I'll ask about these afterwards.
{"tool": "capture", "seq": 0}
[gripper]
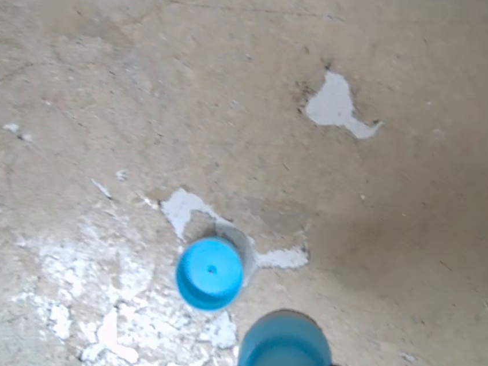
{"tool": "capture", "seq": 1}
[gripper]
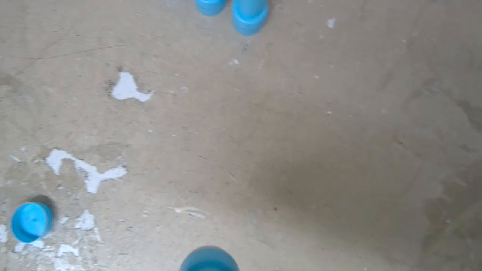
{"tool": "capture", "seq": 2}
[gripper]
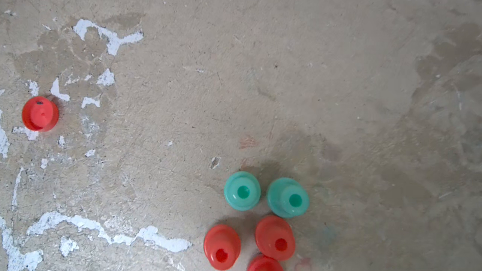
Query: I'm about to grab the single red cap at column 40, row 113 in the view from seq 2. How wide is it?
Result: About 3.0 centimetres
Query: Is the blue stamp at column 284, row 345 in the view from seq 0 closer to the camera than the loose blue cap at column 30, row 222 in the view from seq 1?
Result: Yes
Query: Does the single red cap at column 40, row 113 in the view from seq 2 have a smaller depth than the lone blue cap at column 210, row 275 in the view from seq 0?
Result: No
